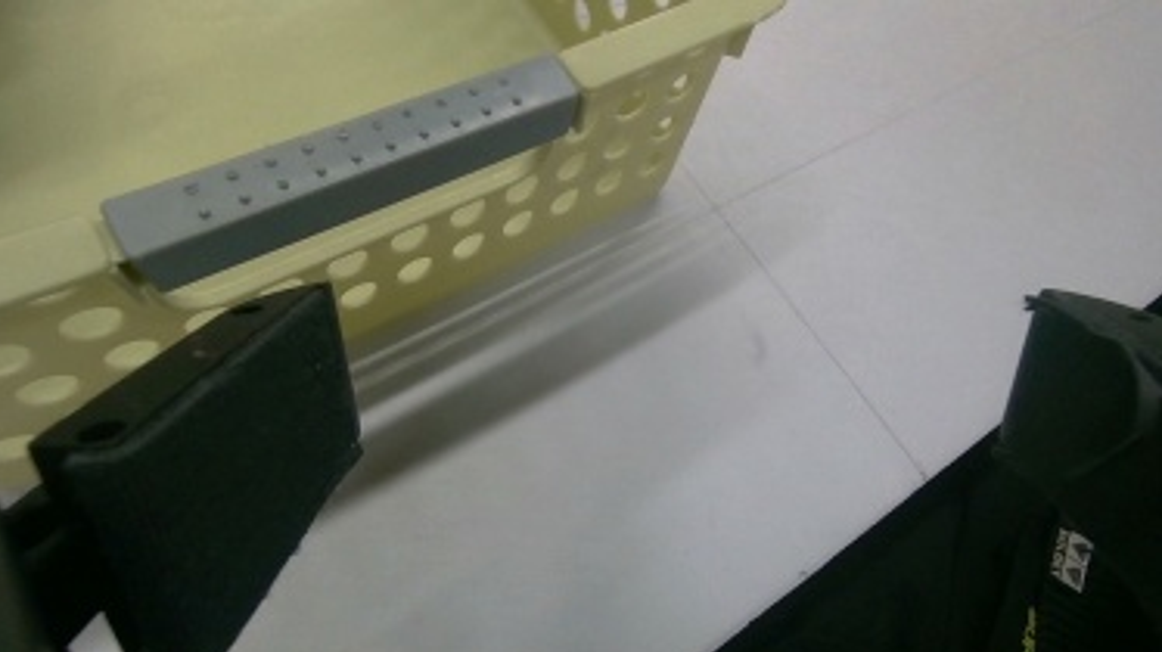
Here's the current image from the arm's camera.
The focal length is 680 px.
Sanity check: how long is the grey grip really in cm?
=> 8.0 centimeters
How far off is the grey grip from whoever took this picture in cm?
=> 11.1 centimeters
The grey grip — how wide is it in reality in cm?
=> 1.5 centimeters
